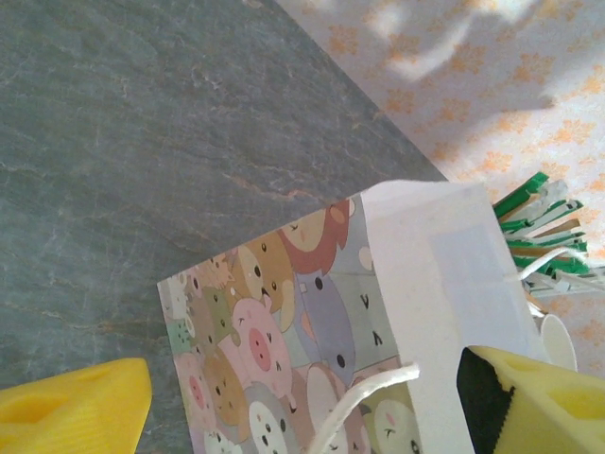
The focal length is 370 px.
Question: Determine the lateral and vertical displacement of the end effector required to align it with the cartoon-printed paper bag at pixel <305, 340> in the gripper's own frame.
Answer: 0.1 inches right, then 2.3 inches down

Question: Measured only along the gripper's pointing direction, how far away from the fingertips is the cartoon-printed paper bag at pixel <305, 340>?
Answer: roughly 2.9 inches

